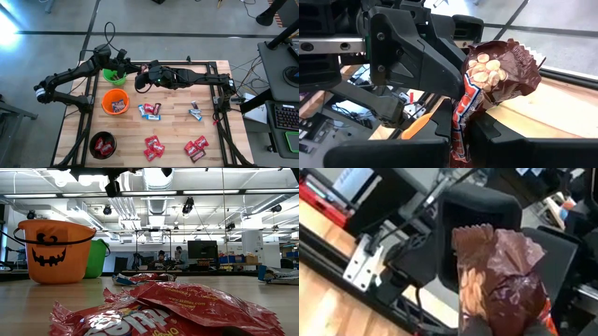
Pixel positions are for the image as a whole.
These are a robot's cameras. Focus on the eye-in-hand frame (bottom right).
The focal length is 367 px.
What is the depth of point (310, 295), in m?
0.594
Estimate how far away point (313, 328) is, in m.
0.551
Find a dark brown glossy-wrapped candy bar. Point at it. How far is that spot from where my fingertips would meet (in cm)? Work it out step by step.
Where the fingertips would meet: pixel (506, 335), depth ≈ 11.0 cm
Dark brown glossy-wrapped candy bar: pixel (501, 296), depth ≈ 10.0 cm
Forward = object depth − fingertip depth = 10.0 − 11.0 = -1.0 cm
Right of the fingertips ≈ -0.2 cm
Down from the fingertips ≈ -1.2 cm
Total distance = √(forward² + right² + down²) = √((-1.0)² + (-0.2)² + (-1.2)²) = 1.6 cm
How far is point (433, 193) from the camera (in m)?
0.959
